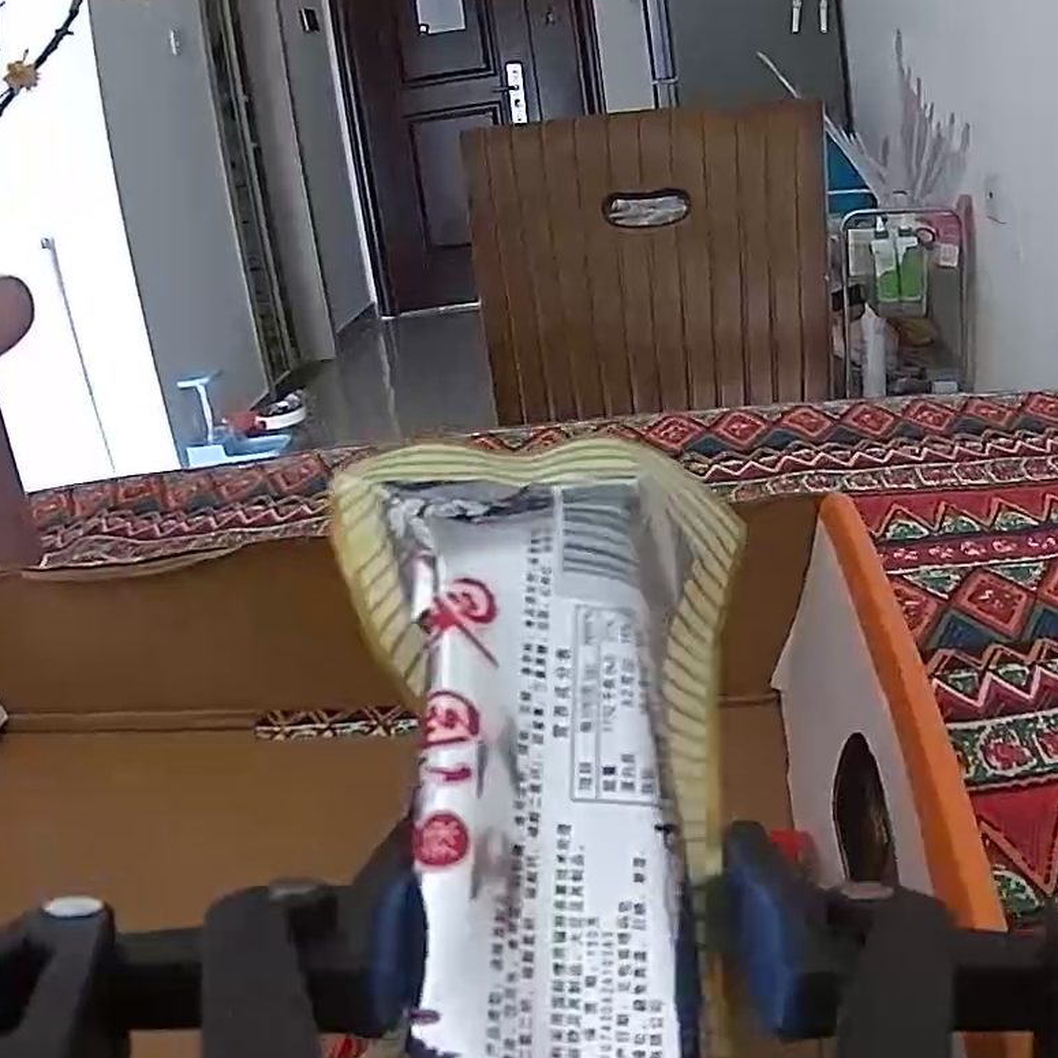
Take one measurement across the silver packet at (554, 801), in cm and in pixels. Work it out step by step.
Actual size ≈ 3.0 cm
Edge pixels: (414, 805), (672, 799)
Apparent size = √((672 - 414)² + (805 - 799)²) = 258 px
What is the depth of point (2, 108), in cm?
41.1
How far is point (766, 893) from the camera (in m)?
0.102
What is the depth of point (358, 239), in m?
4.263
